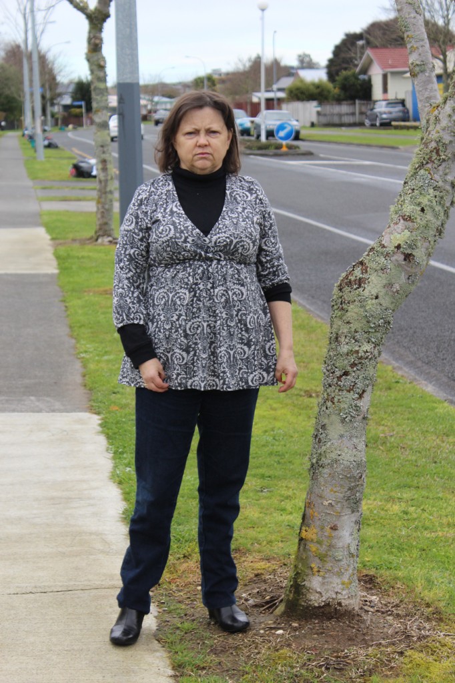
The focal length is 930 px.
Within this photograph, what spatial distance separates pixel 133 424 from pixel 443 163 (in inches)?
121

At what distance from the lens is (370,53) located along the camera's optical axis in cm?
6912

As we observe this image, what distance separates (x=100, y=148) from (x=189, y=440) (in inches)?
423

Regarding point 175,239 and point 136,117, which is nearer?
point 175,239

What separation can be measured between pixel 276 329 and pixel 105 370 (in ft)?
12.6

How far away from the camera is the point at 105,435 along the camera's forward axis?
546 centimetres

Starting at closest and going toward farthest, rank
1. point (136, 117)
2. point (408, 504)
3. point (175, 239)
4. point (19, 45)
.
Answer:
point (175, 239) < point (408, 504) < point (136, 117) < point (19, 45)

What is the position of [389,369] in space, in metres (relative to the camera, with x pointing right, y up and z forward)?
(1.20, -0.21, 6.89)

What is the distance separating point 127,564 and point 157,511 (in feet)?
0.80

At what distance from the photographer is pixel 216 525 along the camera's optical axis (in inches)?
127

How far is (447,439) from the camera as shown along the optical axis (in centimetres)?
533

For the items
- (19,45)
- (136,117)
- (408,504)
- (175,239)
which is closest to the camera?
(175,239)

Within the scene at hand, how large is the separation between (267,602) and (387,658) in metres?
0.57

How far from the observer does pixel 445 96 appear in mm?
2996

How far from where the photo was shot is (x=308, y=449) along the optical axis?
517 centimetres

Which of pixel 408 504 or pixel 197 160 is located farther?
pixel 408 504

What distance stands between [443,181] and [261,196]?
0.61m

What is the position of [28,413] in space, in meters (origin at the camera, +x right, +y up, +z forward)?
(-1.26, -0.45, 5.88)

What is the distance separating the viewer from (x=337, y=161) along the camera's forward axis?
28859 mm

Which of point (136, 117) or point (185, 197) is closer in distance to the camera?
point (185, 197)

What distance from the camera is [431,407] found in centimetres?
592

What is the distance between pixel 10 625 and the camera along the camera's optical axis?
10.8 feet

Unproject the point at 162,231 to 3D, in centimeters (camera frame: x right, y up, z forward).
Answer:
(-21, 35, 296)
